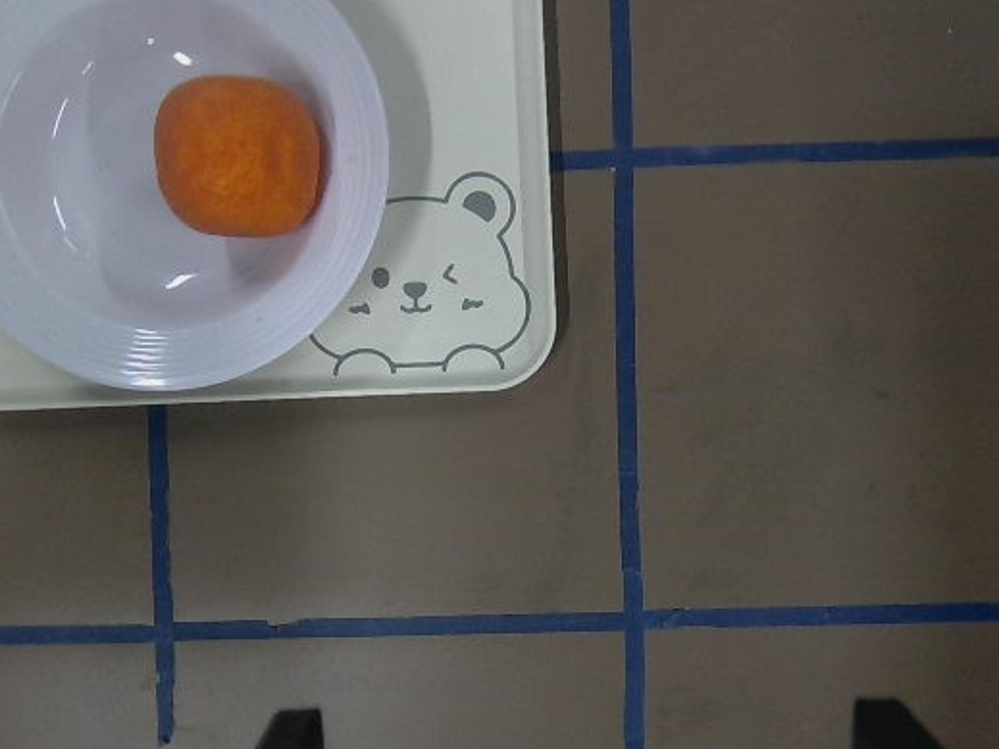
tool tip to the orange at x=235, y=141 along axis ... 25.0 cm.
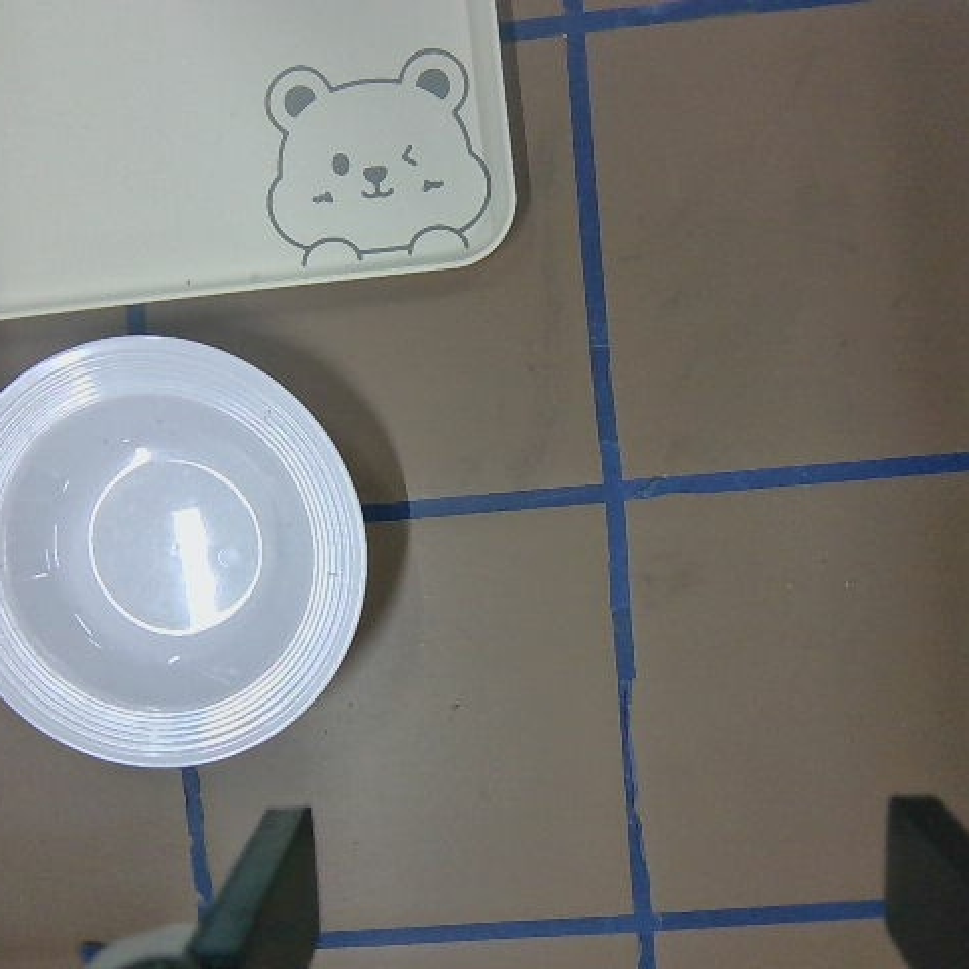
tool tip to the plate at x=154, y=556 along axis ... 34.5 cm.
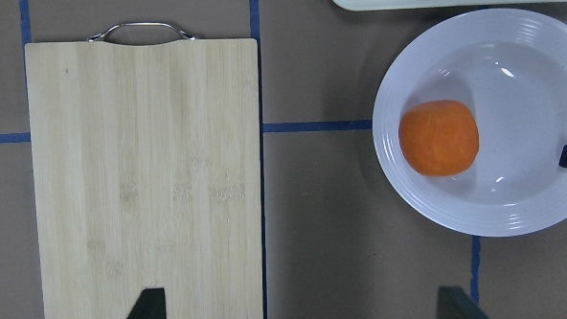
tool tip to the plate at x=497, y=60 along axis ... 31.0 cm.
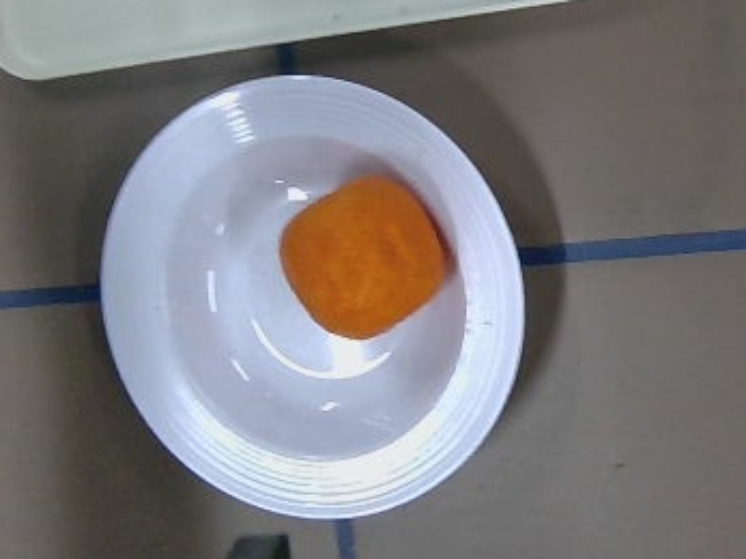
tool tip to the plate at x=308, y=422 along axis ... 35.1 cm.
